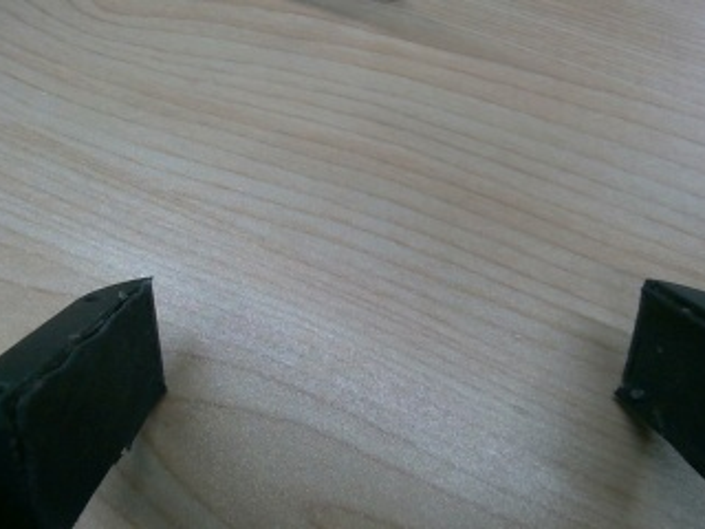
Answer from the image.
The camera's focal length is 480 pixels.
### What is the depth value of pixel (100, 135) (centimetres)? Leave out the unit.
12.4

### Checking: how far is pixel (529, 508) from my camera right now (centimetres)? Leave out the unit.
8.7

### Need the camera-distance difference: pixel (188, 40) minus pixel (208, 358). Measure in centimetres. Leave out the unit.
4.1

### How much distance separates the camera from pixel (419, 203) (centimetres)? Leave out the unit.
11.5

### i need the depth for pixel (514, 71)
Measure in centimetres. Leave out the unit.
13.5

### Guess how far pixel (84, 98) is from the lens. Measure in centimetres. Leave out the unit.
13.0

